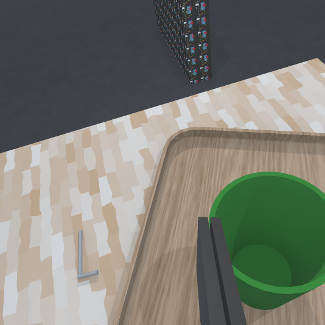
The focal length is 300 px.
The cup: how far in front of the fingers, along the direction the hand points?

The forward offset of the cup from the gripper's fingertips along the tool axis is 3.7in.

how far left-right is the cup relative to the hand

To be in line with the cup, the fingertips should slide 2.4in to the right.

